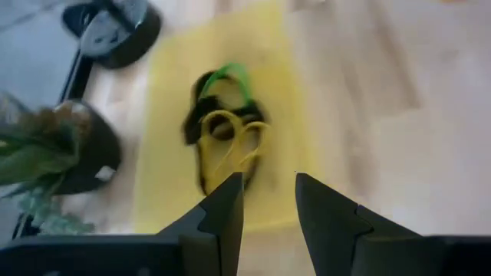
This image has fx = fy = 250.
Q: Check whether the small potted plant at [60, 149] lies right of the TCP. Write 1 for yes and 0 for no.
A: 0
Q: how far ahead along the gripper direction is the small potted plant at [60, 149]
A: About 0.096 m.
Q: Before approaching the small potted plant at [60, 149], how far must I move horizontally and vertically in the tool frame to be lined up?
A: Left: 0.169 m and down: 0.023 m.
